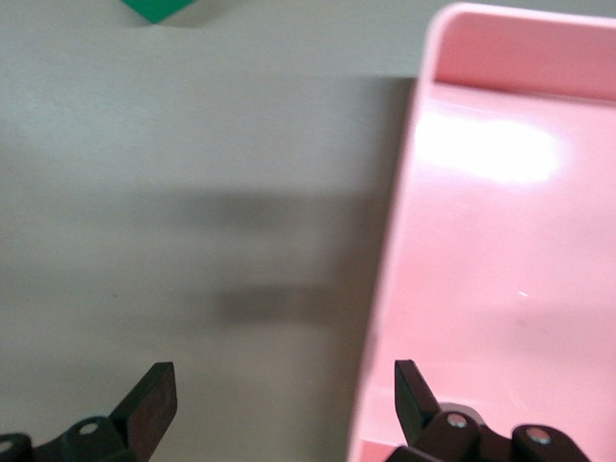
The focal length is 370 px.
Point (342, 251) is at a depth of 29.4 cm.
The distance between the lens and point (595, 372) is 29.0 cm.
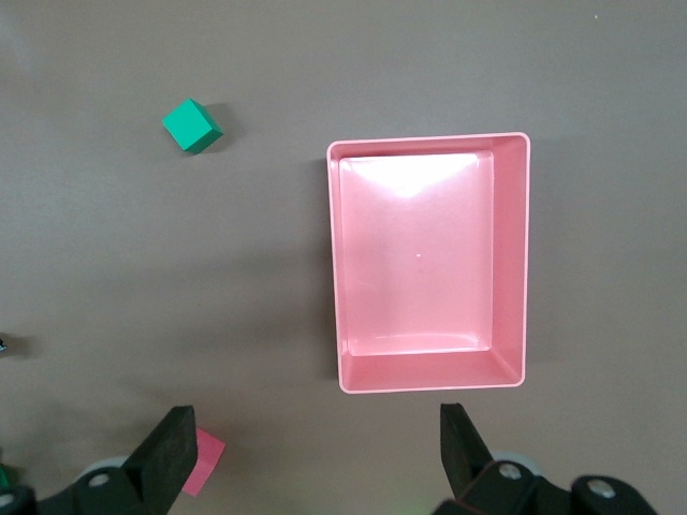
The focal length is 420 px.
Point (158, 144) is at a depth of 59.1 cm.
The distance between the lens and point (96, 382) is 65.6 cm.
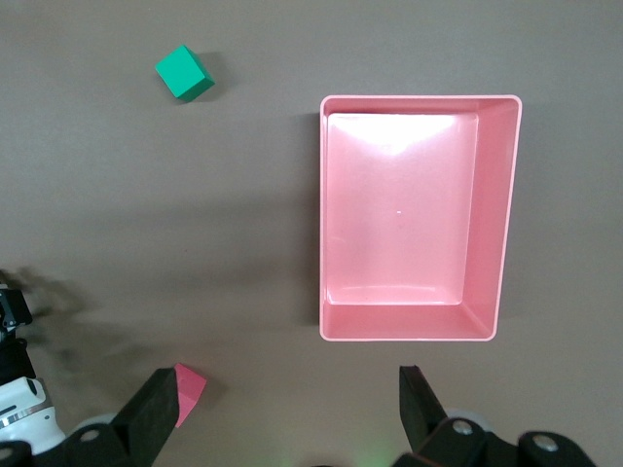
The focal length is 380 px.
Point (192, 21) is at a depth of 51.8 cm.
The distance between the lens and point (365, 415) is 66.3 cm.
